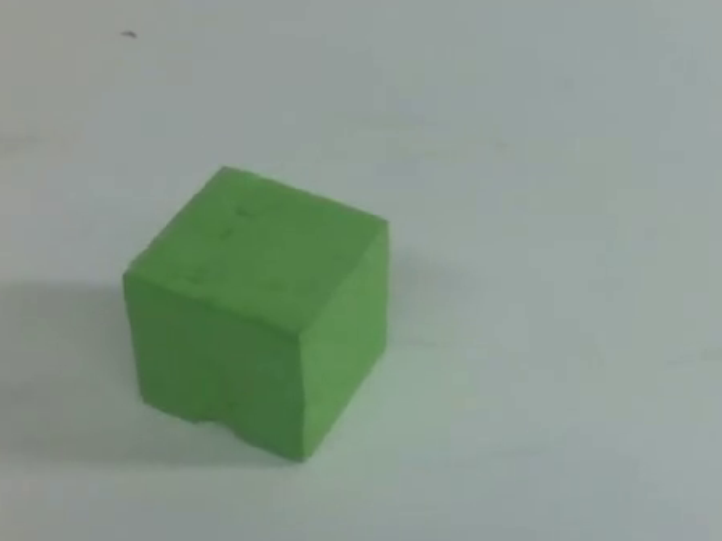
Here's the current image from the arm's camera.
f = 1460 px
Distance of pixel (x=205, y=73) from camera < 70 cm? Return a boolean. true
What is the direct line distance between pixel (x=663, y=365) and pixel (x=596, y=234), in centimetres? 4.1 cm
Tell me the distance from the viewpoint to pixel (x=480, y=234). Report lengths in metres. 0.319 m
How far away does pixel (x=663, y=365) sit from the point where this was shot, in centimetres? 29.0 cm
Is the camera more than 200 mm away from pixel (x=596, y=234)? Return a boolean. true
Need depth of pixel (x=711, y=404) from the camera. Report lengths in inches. 11.1 in
